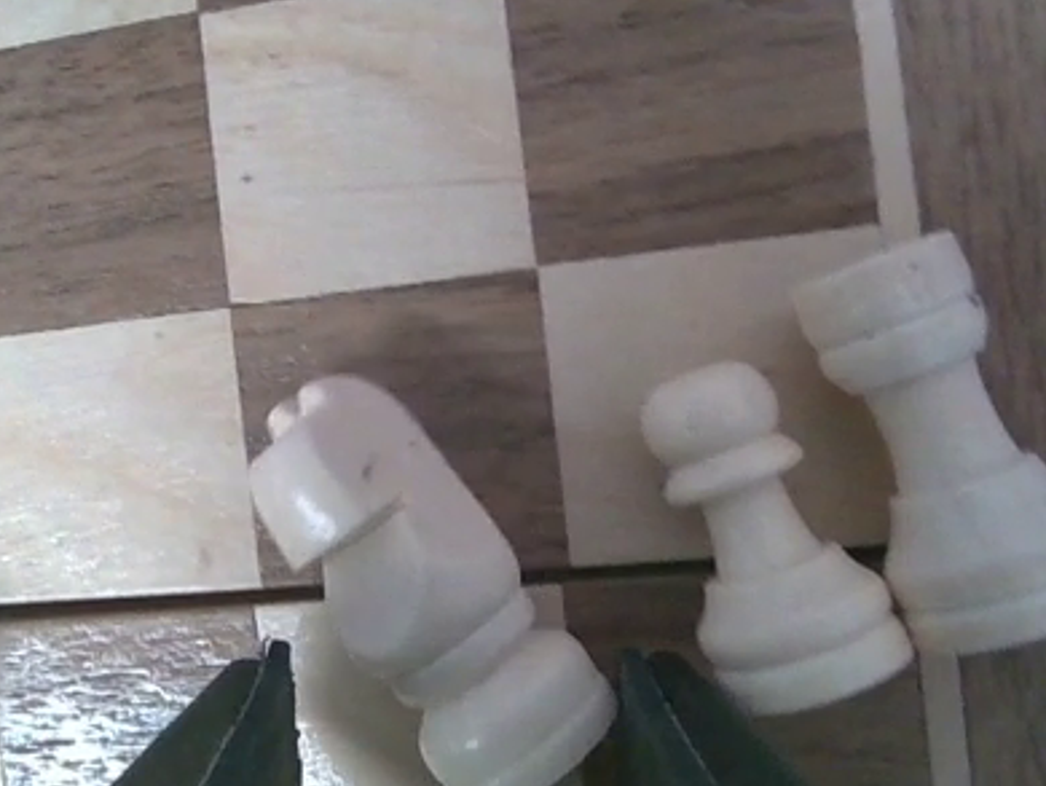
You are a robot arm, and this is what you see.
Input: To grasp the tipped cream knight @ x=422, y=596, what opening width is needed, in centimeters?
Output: About 1.7 centimeters
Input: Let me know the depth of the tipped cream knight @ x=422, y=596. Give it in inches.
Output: About 3.4 inches
